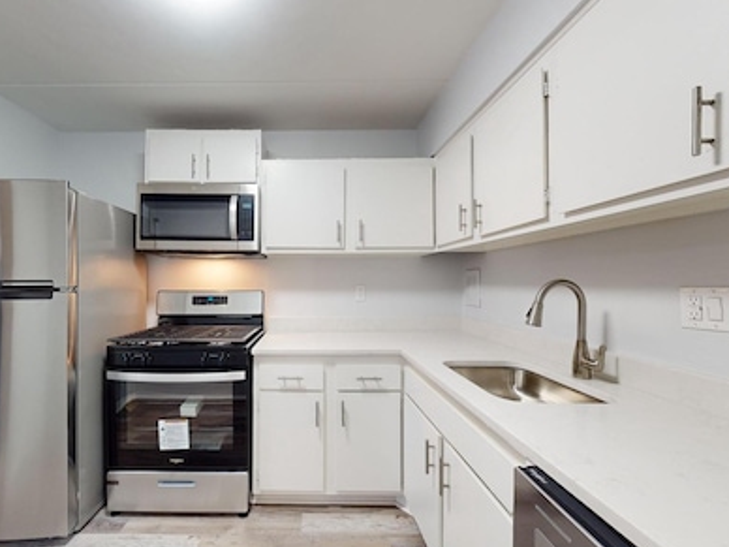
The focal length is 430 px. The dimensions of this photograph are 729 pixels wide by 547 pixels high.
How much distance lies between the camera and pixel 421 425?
1.91 m

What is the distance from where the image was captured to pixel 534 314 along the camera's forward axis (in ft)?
5.28

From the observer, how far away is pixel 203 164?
2541mm

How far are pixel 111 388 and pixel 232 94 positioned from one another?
1754 mm

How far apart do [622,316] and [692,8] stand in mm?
917

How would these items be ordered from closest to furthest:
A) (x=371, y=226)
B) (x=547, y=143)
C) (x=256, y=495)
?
1. (x=547, y=143)
2. (x=256, y=495)
3. (x=371, y=226)

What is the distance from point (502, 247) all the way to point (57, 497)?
248 centimetres

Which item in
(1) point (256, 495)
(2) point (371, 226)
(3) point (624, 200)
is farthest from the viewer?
(2) point (371, 226)

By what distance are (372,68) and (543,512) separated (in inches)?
80.1

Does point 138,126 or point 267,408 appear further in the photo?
point 138,126

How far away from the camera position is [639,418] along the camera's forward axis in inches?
47.0

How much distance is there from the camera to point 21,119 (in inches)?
94.8

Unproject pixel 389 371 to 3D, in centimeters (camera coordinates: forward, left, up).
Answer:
(230, -11, -52)

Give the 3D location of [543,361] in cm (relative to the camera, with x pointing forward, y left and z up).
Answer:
(193, -73, -37)

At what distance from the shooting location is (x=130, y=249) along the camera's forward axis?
8.04 feet

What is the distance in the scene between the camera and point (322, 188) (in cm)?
263

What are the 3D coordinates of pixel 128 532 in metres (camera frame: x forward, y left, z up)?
(1.92, 1.16, -1.26)

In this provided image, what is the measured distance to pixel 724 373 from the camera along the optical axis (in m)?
1.18

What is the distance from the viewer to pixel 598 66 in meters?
1.18

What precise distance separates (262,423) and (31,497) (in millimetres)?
1102

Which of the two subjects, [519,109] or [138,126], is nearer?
[519,109]

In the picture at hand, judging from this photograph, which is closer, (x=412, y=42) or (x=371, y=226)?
(x=412, y=42)

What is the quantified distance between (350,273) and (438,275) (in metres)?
0.60
